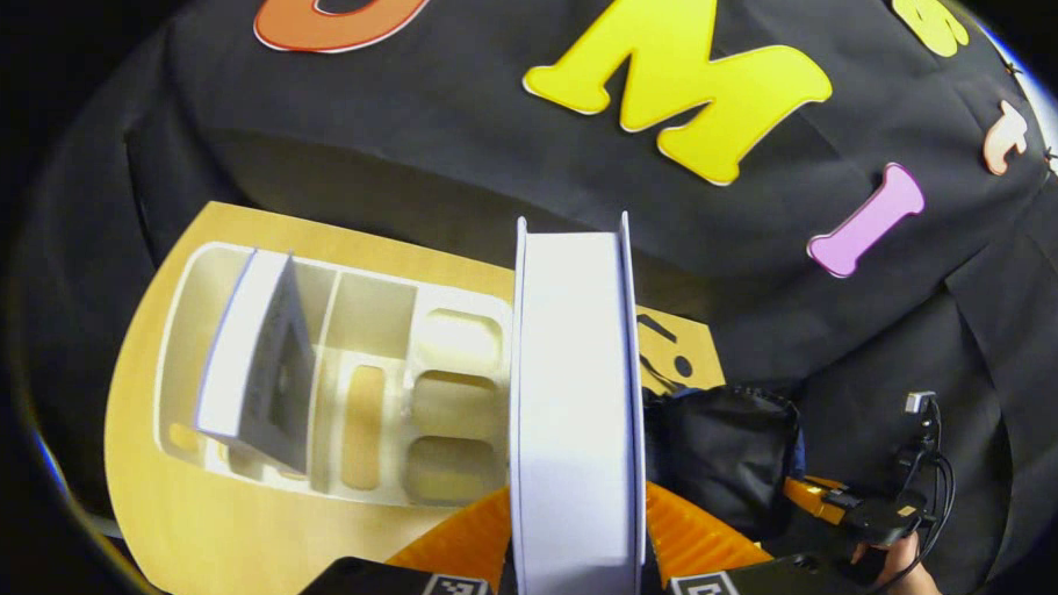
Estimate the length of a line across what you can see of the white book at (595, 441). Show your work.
True size ≈ 4.0 cm
Endpoints: (511, 443), (642, 441)
Apparent size = √((642 − 511)² + (443 − 441)²) = 131 px
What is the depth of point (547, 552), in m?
0.092
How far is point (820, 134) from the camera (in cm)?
39.5
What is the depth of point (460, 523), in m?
0.102
